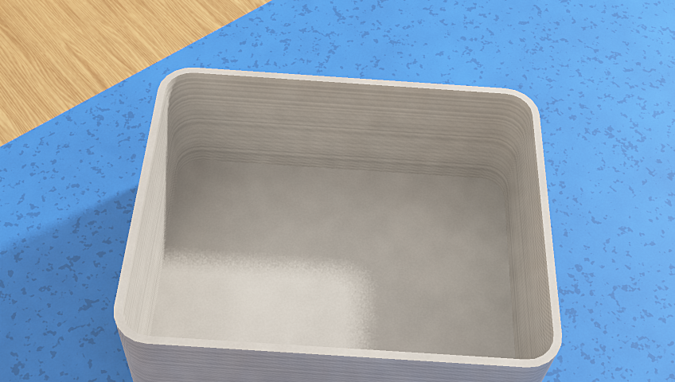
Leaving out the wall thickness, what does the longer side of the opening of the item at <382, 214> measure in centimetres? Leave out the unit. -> 15
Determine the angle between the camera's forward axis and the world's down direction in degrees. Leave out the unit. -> 35
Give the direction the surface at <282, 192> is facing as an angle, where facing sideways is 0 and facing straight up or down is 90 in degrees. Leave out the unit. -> 90
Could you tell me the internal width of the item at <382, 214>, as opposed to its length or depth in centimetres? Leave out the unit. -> 12
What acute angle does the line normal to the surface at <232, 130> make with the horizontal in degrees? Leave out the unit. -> 0
